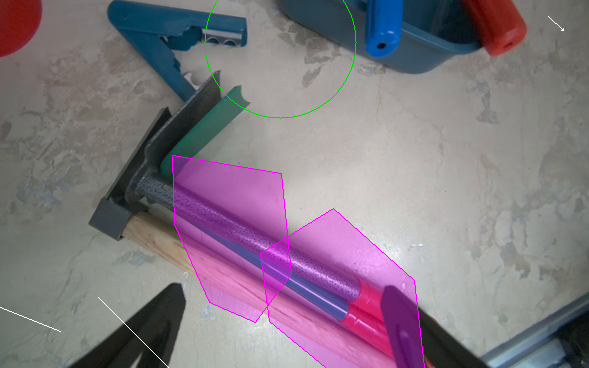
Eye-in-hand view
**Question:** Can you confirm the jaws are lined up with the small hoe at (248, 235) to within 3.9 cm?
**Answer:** No.

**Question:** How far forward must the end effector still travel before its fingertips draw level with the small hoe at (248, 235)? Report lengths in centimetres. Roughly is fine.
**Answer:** About 8 cm.

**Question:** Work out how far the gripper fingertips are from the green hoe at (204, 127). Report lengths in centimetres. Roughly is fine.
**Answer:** It measures 15 cm.

